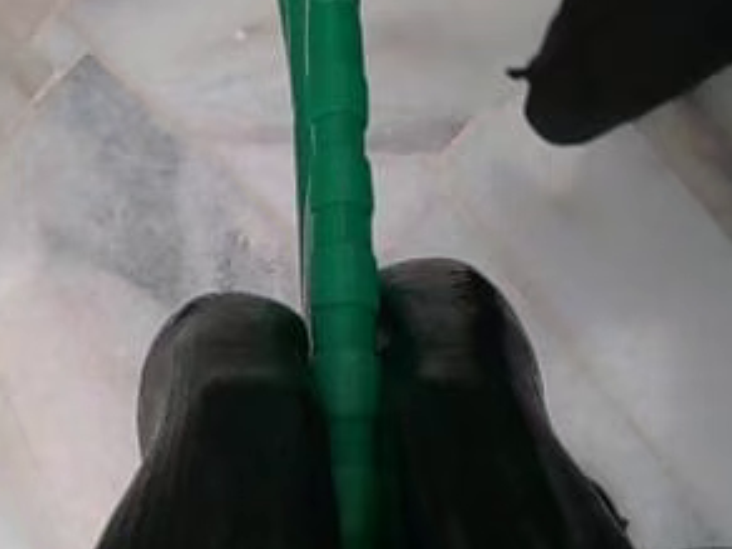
For pixel (199, 171) versus pixel (387, 449), closer to the camera is pixel (387, 449).
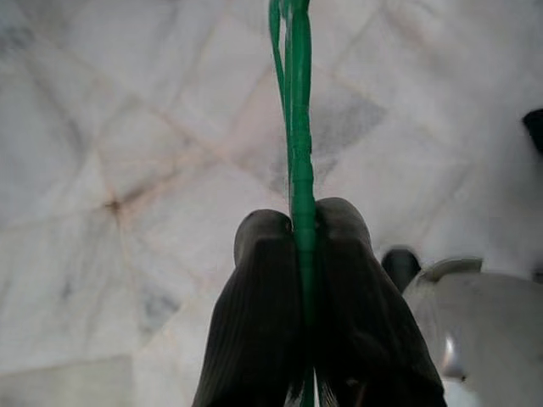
For pixel (411, 199) versus the marble floor at (127, 170), closer to the camera is pixel (411, 199).
